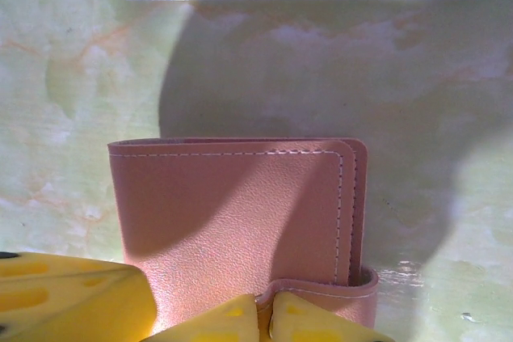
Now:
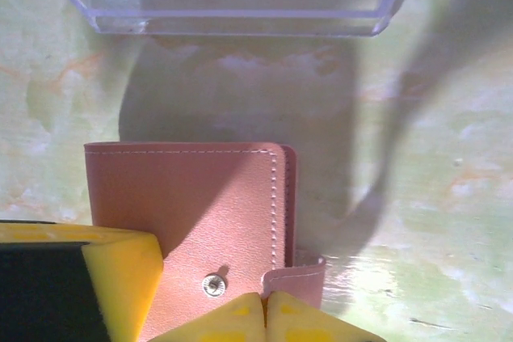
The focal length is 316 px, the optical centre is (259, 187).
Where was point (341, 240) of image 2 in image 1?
[412, 252]
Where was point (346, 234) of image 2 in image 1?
[418, 245]
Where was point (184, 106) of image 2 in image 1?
[227, 88]
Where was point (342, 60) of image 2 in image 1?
[430, 29]
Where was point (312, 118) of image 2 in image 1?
[385, 104]
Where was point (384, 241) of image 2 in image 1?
[467, 256]
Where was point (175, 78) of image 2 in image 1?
[217, 53]
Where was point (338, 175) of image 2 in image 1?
[413, 174]
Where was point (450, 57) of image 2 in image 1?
out of view
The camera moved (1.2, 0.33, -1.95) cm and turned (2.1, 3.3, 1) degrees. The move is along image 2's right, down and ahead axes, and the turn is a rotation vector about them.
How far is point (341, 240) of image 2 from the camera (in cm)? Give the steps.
Same point in image 1: (412, 252)
Lens distortion: small
With the camera's turn undone = (412, 252) rotated by (-2.1, -3.3, -1) degrees = (392, 260)
Shift in x = 392 − 341 = 51 px
Pixels from centre = 392 − 259 = 133 px
Depth = (focal length × move right − pixels from centre × move ahead) / shift = (316 × 1.2 − 133 × (-1.95)) / 51 = (379.2 − (-259.35)) / 51 = 638.55 / 51 = 12.5 cm
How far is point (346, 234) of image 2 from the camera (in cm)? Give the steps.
Same point in image 1: (418, 245)
Lens distortion: small
With the camera's turn undone = (418, 245) rotated by (-2.1, -3.3, -1) degrees = (398, 253)
Shift in x = 398 − 346 = 52 px
Pixels from centre = 398 − 259 = 139 px
Depth = (focal length × move right − pixels from centre × move ahead) / shift = (316 × 1.2 − 139 × (-1.95)) / 52 = (379.2 − (-271.05)) / 52 = 650.25 / 52 = 12.5 cm
